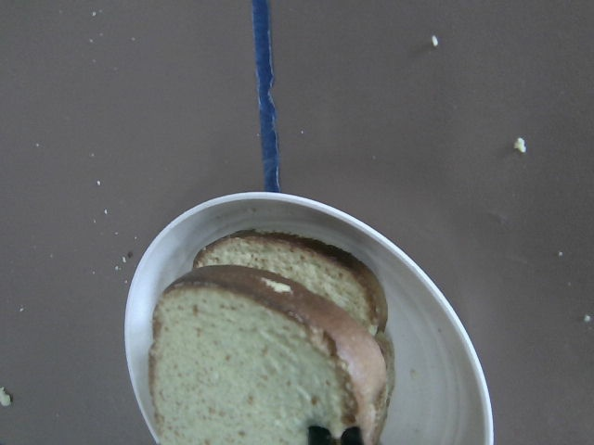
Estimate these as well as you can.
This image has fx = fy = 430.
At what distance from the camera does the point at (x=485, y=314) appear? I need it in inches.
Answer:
7.5 inches
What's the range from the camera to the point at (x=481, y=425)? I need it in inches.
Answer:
7.8 inches
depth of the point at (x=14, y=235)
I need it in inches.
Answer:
13.0 inches
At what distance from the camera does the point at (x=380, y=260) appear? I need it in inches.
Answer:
8.2 inches
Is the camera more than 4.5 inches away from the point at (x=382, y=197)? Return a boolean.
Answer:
true
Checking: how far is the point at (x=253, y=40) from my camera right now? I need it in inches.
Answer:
8.4 inches
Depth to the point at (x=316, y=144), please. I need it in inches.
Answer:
8.3 inches
